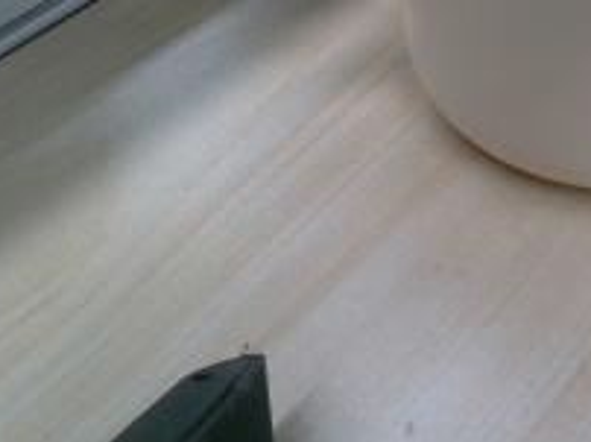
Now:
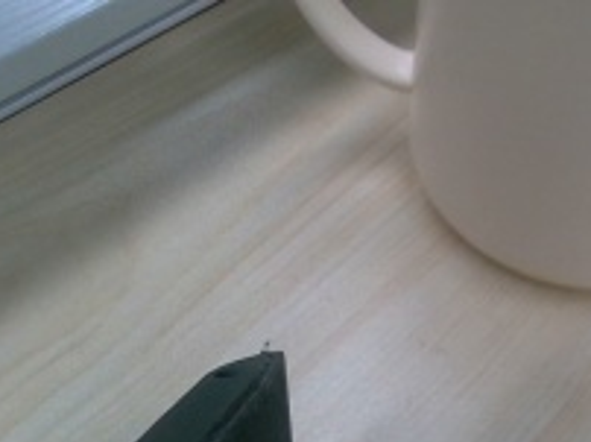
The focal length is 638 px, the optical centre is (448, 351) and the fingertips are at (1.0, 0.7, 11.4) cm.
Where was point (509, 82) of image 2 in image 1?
out of view
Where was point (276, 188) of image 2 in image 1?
[265, 120]
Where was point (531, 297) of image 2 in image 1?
[564, 205]
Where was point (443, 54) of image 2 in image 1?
out of view
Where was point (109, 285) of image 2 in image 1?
[84, 234]
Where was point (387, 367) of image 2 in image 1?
[401, 297]
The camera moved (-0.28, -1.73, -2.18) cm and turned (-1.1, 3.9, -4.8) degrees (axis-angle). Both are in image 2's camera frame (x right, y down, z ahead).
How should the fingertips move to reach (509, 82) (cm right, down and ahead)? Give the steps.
In image 1: out of view, so can't triangulate
Estimated depth: about 11.2 cm
Right of the camera = (x - centre x) * depth / focal length = (509 - 448) * 11.2 / 638 = 1.1 cm
Down from the camera = (y - centre y) * depth / focal length = (82 - 351) * 11.2 / 638 = -4.7 cm
From the fingertips = (right, down, depth) - fingertips = (1.1, -4.7, 11.2) - (1.0, 0.7, 11.4) = (0.1, -5.4, -0.2) cm
Between the fingers? no
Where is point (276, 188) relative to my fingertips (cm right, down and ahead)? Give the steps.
In image 1: (265, 120)
Lens distortion: small
Without the rotation = (265, 120) rotated by (1.1, -3.9, 4.8) degrees = (237, 84)
Shift in y = 84 - 188 = -104 px
Pixels from centre = 84 - 351 = -267 px
Depth = (focal length * move down - pixels from centre * move ahead) / shift = (638 * (-1.73) - (-267) * (-2.18)) / (-104) = (-1103.74 - 582.06) / (-104) = -1685.8 / (-104) = 16.2 cm
Right of the camera = (x - centre x) * depth / focal length = (276 - 448) * 16.2 / 638 = -4.4 cm
Down from the camera = (y - centre y) * depth / focal length = (188 - 351) * 16.2 / 638 = -4.1 cm
From the fingertips = (right, down, depth) - fingertips = (-4.4, -4.1, 16.2) - (1.0, 0.7, 11.4) = (-5.4, -4.8, 4.8) cm
Between the fingers? no
